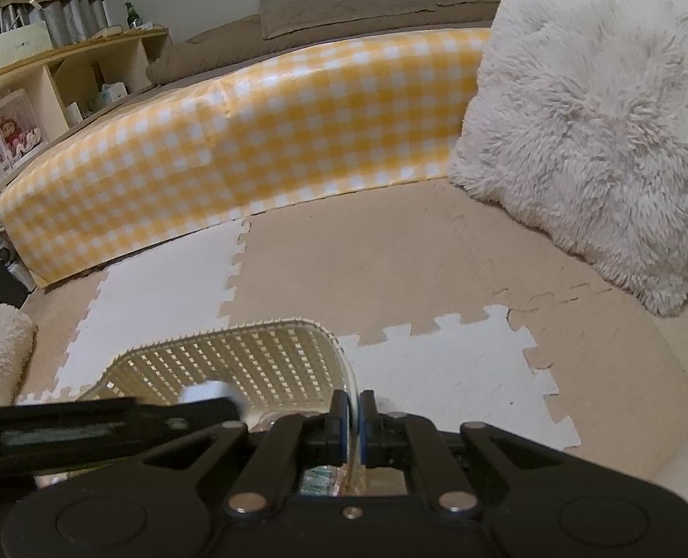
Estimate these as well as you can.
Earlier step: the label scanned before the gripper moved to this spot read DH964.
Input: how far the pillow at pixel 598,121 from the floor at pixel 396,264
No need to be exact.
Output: 26 centimeters
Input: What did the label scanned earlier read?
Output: The label scanned earlier read DH964.
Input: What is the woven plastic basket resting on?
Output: Interlocking foam floor mats
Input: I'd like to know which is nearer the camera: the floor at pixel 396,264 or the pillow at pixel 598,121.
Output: The pillow
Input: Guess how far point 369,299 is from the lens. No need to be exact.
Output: 36 centimeters
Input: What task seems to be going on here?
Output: The gripper seems to be putting something into a container or taking something out of it.
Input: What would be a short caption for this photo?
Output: Gripper over a basket on foam mats
